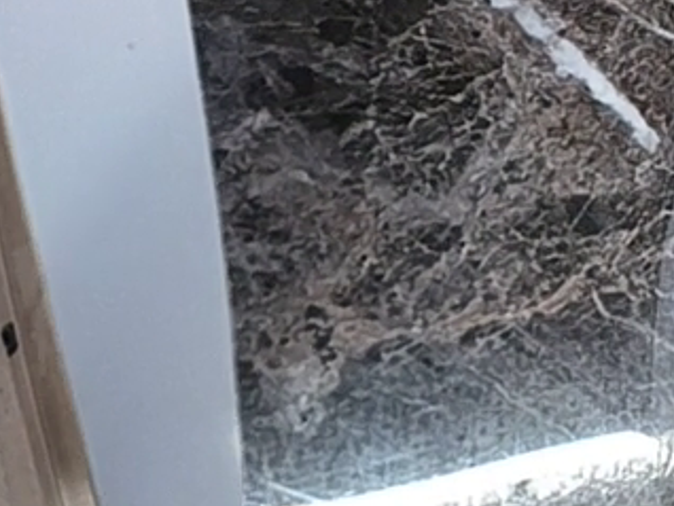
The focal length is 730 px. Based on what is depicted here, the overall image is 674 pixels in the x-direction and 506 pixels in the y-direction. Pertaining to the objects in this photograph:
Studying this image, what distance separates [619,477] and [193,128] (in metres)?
0.121

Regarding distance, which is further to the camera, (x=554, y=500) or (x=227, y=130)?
(x=554, y=500)

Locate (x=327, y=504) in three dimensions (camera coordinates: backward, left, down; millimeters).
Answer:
(-145, 1, 52)

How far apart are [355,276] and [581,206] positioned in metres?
0.049

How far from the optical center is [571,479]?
0.505ft

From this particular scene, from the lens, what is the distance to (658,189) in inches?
5.76

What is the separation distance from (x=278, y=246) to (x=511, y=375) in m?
0.055

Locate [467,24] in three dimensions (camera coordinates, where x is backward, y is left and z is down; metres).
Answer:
(-0.134, -0.026, -0.044)

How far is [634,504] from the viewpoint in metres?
0.158

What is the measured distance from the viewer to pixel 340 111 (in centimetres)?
13.3

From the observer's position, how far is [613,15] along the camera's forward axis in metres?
0.139

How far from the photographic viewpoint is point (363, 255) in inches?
5.44

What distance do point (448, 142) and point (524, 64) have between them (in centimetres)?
2.3

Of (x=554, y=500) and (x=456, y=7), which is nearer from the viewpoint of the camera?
(x=456, y=7)

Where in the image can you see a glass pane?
(501, 447)

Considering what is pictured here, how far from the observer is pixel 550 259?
14.4 centimetres

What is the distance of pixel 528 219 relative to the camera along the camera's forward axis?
0.467 feet
